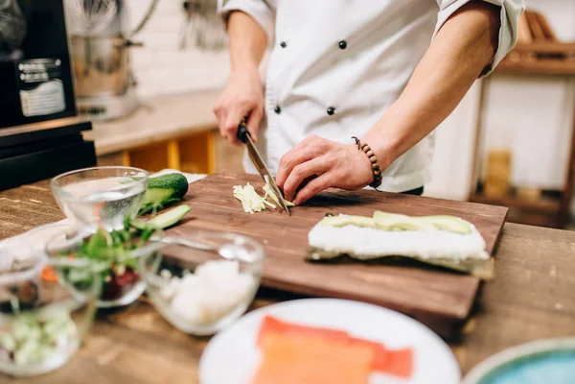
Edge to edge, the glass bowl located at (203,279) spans 10.5 cm.
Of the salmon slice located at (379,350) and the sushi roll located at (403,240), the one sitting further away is the sushi roll.
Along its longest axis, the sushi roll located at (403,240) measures 17.7 cm.
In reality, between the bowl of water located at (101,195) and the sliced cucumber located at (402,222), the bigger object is the sliced cucumber.
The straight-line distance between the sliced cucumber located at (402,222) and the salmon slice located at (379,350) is 19.5 cm.
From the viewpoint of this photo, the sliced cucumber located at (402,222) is 82.0 cm away.
